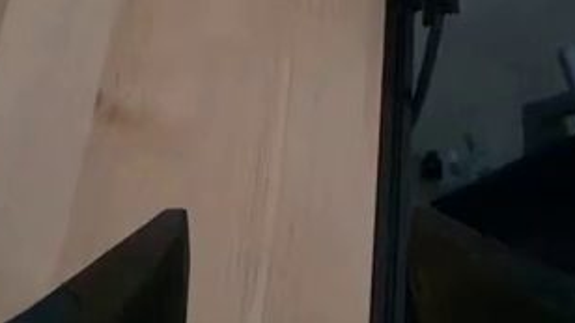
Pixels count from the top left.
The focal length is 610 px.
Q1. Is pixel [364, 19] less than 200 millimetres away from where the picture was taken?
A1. no

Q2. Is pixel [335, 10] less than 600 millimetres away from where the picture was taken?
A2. yes

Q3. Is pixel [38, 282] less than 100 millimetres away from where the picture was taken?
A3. no

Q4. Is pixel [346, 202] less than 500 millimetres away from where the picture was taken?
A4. yes

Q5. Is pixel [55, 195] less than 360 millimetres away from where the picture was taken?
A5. yes

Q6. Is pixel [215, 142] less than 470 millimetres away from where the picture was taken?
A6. yes

